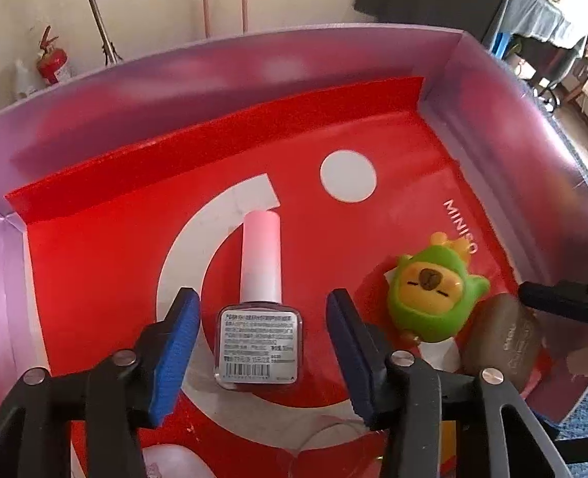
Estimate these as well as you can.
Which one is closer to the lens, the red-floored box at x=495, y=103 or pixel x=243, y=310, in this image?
Looks like pixel x=243, y=310.
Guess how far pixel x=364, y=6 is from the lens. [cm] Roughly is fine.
The camera is 116 centimetres from pixel x=364, y=6.
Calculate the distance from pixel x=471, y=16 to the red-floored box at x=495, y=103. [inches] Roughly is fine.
That's roughly 40 inches.
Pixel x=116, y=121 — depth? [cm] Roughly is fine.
Roughly 12 centimetres from the viewpoint.
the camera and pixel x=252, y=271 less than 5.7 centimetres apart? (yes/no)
No.
